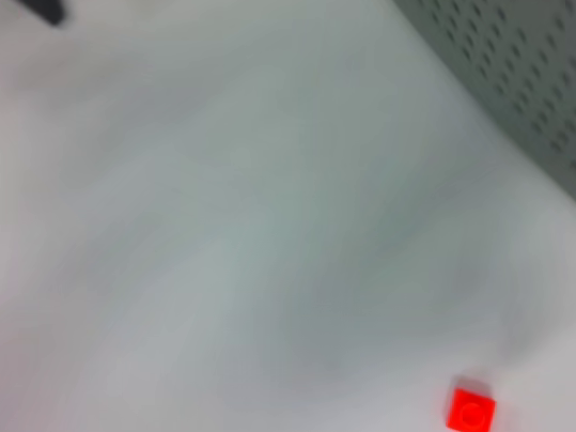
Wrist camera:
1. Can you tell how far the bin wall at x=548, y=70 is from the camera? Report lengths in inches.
7.9 inches.
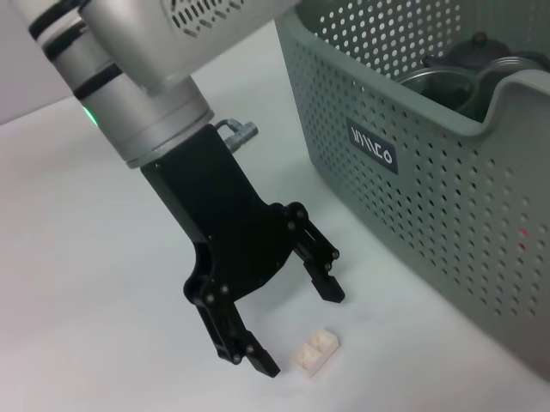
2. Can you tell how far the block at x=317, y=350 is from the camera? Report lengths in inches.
13.5 inches.
